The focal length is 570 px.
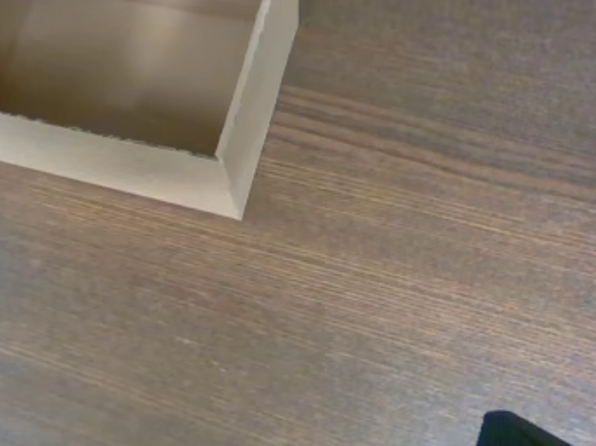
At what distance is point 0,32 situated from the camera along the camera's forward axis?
0.354 metres

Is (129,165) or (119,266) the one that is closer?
(129,165)

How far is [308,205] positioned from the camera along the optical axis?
13.34 inches

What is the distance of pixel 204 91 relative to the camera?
35.6 cm

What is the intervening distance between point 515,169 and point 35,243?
28.9cm

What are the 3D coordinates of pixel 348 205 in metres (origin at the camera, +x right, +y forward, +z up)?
(0.028, 0.339, 0.010)

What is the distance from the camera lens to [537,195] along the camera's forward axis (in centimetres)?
34.1

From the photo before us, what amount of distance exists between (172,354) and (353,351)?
0.335 ft

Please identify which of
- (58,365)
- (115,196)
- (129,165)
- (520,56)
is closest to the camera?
(129,165)

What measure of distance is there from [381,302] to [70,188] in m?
0.201

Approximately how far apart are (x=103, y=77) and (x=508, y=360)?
0.295 m

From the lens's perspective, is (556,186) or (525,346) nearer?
(525,346)

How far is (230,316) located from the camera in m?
0.323

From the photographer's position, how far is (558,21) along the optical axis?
0.366 m

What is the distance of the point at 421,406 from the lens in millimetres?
314

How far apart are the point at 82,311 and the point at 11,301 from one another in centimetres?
4.7

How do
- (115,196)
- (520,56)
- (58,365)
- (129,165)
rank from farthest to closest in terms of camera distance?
(520,56) → (115,196) → (58,365) → (129,165)

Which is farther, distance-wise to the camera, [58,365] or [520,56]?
[520,56]

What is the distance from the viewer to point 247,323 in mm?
322

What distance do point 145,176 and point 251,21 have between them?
0.138 m

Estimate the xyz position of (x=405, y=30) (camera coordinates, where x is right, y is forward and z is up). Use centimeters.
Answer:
(6.5, 36.5, 11.9)

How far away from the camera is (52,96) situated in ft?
1.163

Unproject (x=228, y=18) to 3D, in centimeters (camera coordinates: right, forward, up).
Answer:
(-4.6, 36.8, 13.4)
